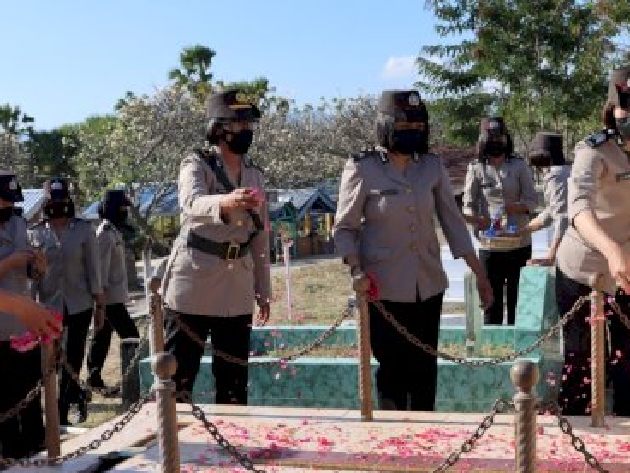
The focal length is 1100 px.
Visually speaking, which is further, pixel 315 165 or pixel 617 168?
pixel 315 165

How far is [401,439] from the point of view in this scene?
17.9ft

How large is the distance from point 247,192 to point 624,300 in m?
2.23

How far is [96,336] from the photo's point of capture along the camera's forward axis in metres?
9.18

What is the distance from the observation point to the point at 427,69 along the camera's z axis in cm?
2553

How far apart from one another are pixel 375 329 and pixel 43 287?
3073 mm

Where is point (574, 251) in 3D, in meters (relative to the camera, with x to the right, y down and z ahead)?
(1.42, 0.08, 5.93)

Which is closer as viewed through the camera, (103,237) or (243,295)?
(243,295)

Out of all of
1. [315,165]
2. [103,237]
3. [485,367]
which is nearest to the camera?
[485,367]

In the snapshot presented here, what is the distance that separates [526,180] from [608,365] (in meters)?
3.34

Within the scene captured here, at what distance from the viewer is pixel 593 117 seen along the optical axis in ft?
80.6

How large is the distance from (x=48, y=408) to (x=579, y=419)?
8.90 feet

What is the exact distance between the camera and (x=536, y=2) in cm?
2368

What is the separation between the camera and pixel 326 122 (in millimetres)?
39283

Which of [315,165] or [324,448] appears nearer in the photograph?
[324,448]

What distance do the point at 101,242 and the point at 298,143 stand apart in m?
27.3

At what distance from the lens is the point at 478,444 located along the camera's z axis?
17.5 feet

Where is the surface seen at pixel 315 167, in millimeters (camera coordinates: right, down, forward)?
(39, -2223, 35245)

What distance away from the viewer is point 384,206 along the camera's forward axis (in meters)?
6.15

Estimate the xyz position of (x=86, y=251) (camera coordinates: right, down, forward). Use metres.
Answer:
(-1.72, 0.11, 8.41)

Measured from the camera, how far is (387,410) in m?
6.29

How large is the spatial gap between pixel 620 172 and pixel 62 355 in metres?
3.12

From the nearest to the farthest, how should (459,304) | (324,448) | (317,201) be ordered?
(324,448) < (459,304) < (317,201)
